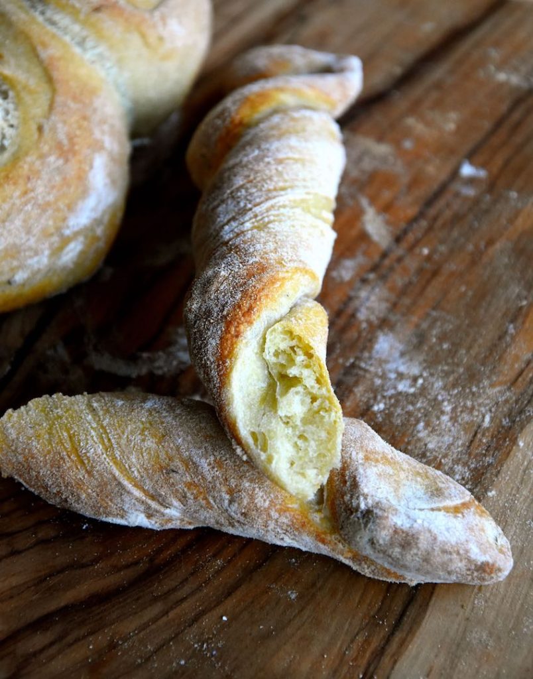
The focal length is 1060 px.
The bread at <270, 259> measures 4.3 centimetres across.
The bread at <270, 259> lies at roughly 33.8 centimetres from the camera.
